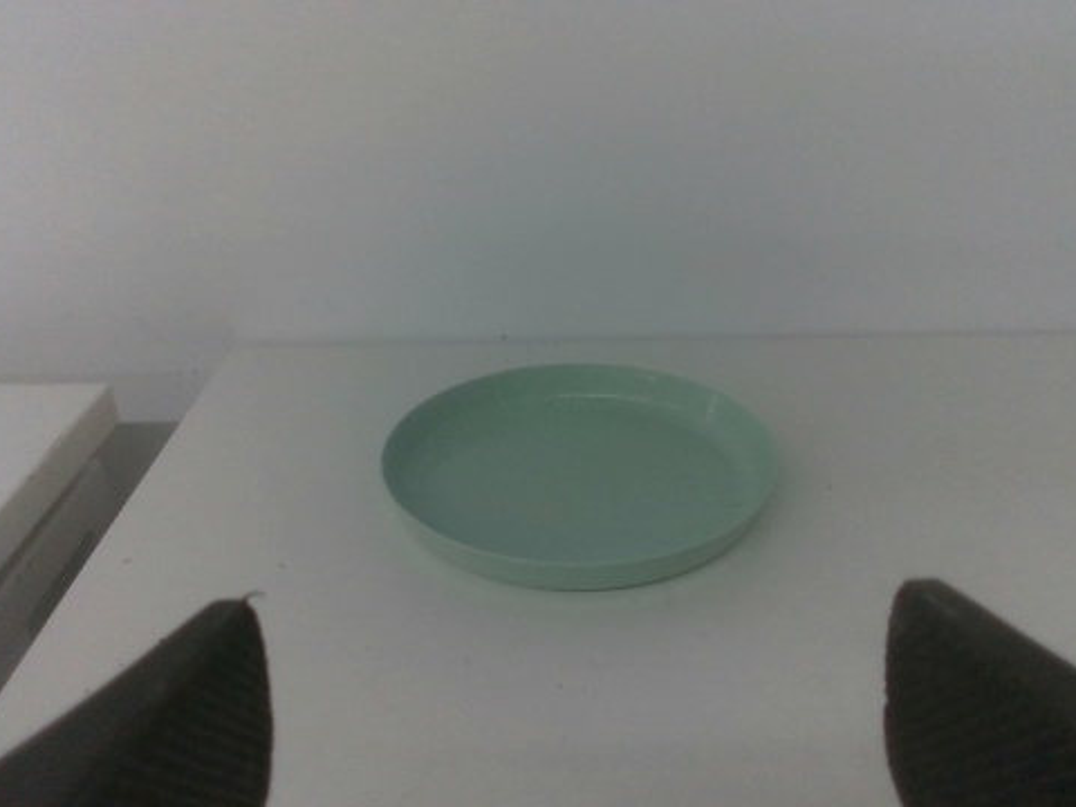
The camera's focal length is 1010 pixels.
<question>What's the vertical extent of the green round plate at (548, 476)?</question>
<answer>0.018 m</answer>
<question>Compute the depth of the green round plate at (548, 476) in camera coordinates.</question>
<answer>0.481 m</answer>
